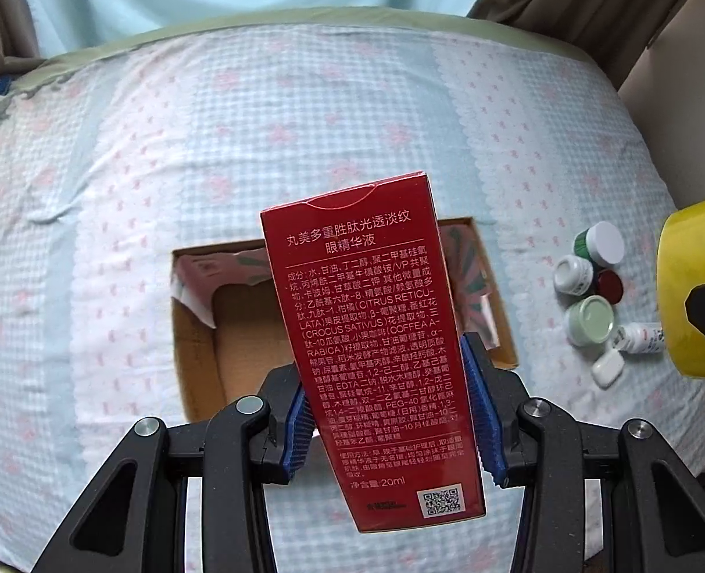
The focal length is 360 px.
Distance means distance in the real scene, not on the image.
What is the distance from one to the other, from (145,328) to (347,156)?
35.5 cm

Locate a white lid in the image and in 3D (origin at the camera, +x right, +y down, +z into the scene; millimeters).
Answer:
[600, 242], at (356, -56, 426)

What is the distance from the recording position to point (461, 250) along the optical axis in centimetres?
39.4

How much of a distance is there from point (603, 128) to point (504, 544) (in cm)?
77.1

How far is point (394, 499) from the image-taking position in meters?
0.092

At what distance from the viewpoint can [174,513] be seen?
63 millimetres

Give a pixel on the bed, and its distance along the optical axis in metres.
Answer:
(104, 195), 0.428 metres

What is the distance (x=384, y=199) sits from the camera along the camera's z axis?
7.9cm

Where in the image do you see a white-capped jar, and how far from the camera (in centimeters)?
[574, 272], 41.8 centimeters

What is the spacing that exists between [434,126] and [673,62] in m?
0.773

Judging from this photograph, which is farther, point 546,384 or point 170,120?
point 170,120

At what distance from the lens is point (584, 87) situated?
57.8cm

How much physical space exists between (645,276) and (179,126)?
81.4cm

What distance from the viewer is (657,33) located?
1.625 feet

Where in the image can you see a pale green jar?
[589,319]

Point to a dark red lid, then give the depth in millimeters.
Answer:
[608, 285], 426 millimeters

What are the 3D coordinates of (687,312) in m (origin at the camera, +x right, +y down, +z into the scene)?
(0.142, 0.016, 0.103)

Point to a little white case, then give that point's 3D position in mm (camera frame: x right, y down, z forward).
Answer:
(608, 369), at (365, 133, 416)

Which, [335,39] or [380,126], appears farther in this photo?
[335,39]

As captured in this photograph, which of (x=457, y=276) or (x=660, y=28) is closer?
(x=457, y=276)

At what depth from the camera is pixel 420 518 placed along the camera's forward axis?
0.092 m

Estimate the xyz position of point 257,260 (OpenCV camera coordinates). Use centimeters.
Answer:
(-9.8, -2.5, 36.1)

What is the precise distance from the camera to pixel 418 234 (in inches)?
3.13
